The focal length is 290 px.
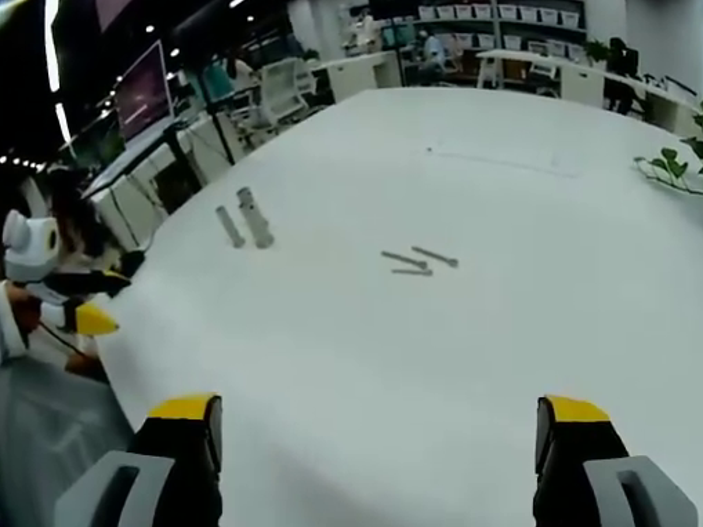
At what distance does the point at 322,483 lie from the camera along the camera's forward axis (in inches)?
6.23

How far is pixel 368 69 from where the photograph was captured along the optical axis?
117.63 inches

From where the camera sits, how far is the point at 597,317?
186 mm

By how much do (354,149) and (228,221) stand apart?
0.295 metres

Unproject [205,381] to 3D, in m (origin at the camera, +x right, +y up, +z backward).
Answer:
(-0.142, -0.112, -0.241)

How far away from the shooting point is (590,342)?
0.174 metres

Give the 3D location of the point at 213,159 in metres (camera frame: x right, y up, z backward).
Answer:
(-1.024, 0.768, -1.898)

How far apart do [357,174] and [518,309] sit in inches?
13.11

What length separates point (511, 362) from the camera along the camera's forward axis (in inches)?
7.43

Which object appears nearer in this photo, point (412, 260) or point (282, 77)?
point (412, 260)

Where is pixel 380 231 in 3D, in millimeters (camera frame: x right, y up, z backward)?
(33, 38, -338)

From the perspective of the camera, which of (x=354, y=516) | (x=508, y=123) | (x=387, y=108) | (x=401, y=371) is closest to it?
(x=354, y=516)

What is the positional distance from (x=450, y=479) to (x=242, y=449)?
0.513ft

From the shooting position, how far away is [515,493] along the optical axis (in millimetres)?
120

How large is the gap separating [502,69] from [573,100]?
2.401 metres

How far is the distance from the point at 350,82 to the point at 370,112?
2809mm

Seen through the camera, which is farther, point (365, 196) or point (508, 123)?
point (508, 123)

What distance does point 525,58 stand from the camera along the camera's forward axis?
194.9cm

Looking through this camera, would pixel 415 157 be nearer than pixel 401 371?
No

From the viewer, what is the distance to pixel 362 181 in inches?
17.22

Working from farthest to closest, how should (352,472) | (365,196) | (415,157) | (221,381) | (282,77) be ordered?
(282,77), (415,157), (365,196), (221,381), (352,472)

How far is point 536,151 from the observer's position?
413 mm

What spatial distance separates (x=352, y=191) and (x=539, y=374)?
341mm
